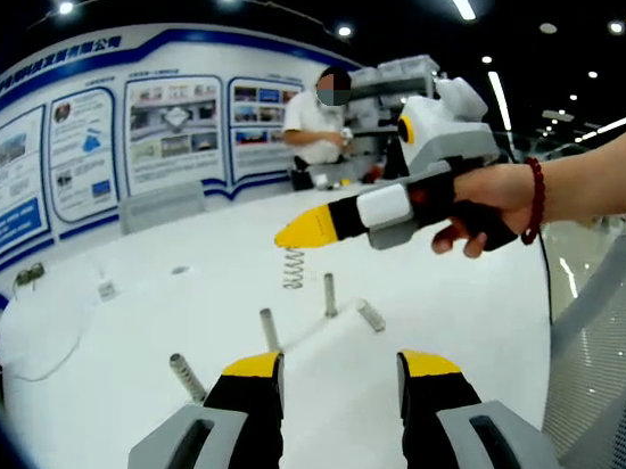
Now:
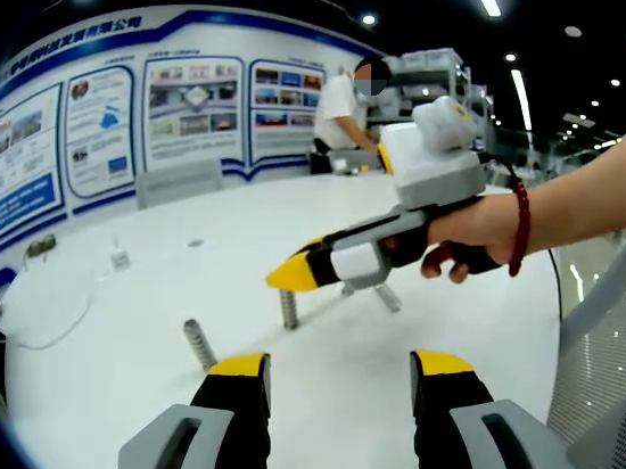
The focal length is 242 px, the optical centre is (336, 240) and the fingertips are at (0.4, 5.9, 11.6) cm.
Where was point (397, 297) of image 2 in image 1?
[381, 317]
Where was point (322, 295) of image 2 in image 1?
[306, 318]
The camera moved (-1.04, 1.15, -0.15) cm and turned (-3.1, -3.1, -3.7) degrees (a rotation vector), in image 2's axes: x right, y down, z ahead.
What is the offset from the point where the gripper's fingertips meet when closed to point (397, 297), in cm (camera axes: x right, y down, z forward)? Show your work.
In image 1: (381, 317)
Lens distortion: small
Corrected for the turn = (381, 317) rotated by (3.1, 3.1, 3.7) degrees = (389, 307)
Shift in y = 307 − 297 = 10 px
Pixels from centre = 307 − 240 = 67 px
Depth = (focal length × move down − pixels from centre × move ahead) / shift = (242 × 1.15 − 67 × (-0.15)) / 10 = (278.3 − (-10.05)) / 10 = 288.35 / 10 = 28.8 cm
Right of the camera ≈ 7.7 cm
Down from the camera ≈ 7.1 cm
Offset = (right, down, depth) − fingertips = (7.7, 7.1, 28.8) − (0.4, 5.9, 11.6) = (7.3, 1.2, 17.2) cm
Between the fingers? no
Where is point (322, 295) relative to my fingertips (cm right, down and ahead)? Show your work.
In image 1: (306, 318)
Lens distortion: small
Corrected for the turn = (306, 318) rotated by (3.1, 3.1, 3.7) degrees = (315, 302)
Shift in x = 315 − 322 = -7 px, too small to triangulate
Depth by eye ≈ 29.9 cm
Right of the camera = (x − centre x) × depth / focal length = (322 − 336) × 29.9 / 242 = -1.7 cm
Down from the camera = (y − centre y) × depth / focal length = (295 − 240) × 29.9 / 242 = 6.8 cm
Offset = (right, down, depth) − fingertips = (-1.7, 6.8, 29.9) − (0.4, 5.9, 11.6) = (-2.1, 0.9, 18.3) cm
Between the fingers? no
